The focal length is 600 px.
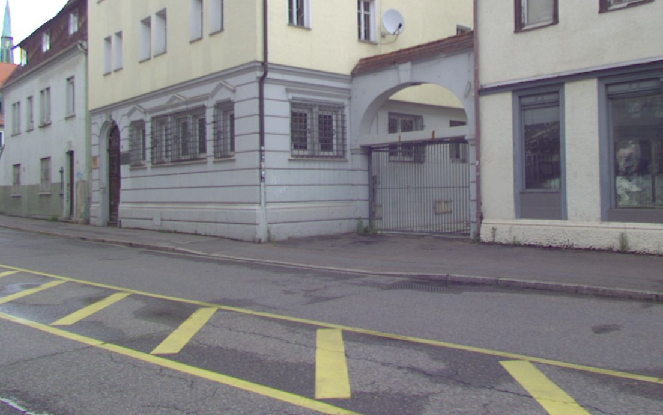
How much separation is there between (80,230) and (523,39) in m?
17.8

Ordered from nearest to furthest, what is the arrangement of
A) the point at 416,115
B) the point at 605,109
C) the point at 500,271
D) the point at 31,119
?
the point at 500,271, the point at 605,109, the point at 416,115, the point at 31,119

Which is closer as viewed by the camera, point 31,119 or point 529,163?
point 529,163

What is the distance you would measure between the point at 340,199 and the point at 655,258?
8.66 meters

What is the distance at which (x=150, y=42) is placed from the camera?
2065 centimetres

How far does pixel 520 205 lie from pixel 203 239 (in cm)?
891

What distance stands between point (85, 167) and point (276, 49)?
12.9 meters

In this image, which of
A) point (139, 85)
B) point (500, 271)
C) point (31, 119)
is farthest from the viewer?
point (31, 119)

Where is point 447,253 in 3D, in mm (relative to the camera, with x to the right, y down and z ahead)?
(2557, 972, 13148)

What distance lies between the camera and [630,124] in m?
11.6

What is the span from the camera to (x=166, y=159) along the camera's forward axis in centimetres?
1985

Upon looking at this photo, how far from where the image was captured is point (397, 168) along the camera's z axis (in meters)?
18.8

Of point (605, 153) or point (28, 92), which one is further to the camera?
point (28, 92)

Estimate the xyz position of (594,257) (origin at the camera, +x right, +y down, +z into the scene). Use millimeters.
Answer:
(5131, 939, 11450)

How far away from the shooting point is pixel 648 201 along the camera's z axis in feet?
37.5

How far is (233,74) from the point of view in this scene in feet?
53.1

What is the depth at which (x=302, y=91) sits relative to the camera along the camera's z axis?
646 inches

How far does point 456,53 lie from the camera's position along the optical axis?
47.3ft

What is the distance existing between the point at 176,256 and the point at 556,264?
8867 millimetres

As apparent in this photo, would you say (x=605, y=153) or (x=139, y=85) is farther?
(x=139, y=85)

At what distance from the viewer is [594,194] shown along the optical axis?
1205 centimetres

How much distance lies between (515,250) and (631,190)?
8.89 feet

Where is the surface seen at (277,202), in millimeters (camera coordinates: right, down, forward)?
(-1406, -140, 15894)
